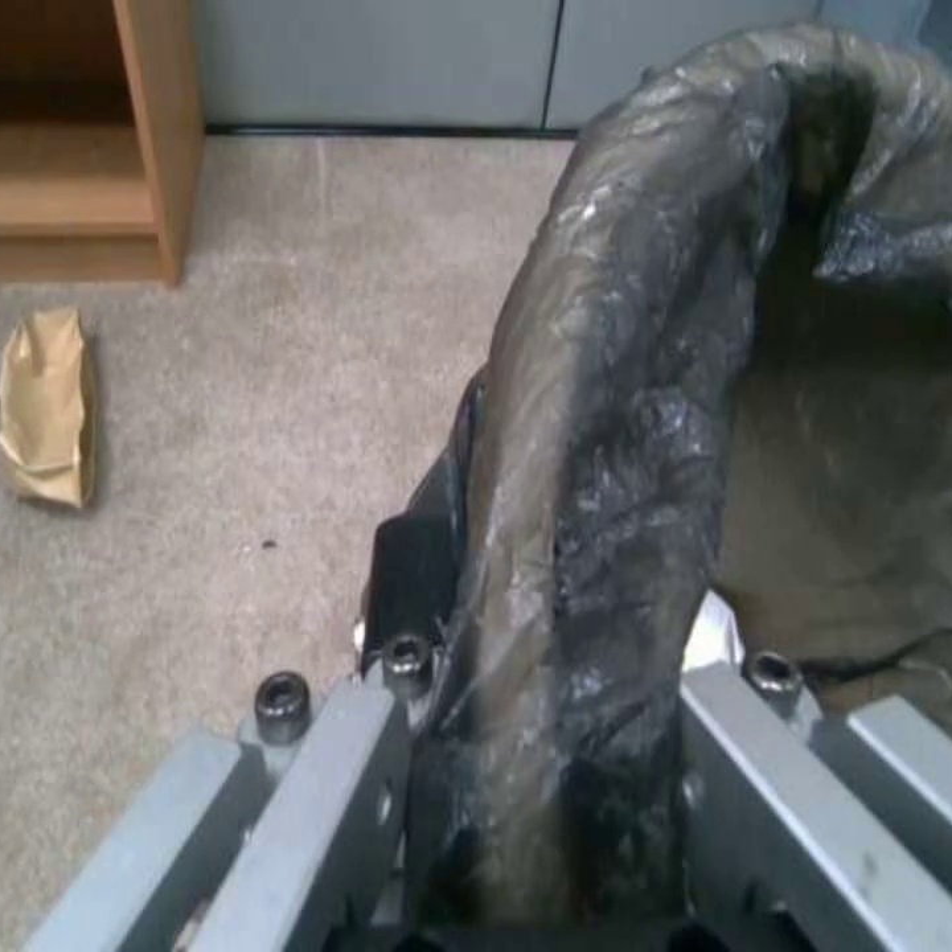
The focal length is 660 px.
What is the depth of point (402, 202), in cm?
103.3
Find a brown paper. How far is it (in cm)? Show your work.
Pixel: (46, 374)
Edges: (45, 312), (45, 499)
Apparent span = 499 − 312 = 187 px
Real span ≈ 19.0 cm
Depth = focal length × real span ÷ apparent span = 660 × 19.0 ÷ 187 = 67.1 cm
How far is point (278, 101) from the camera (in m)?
1.078
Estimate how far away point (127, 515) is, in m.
0.665
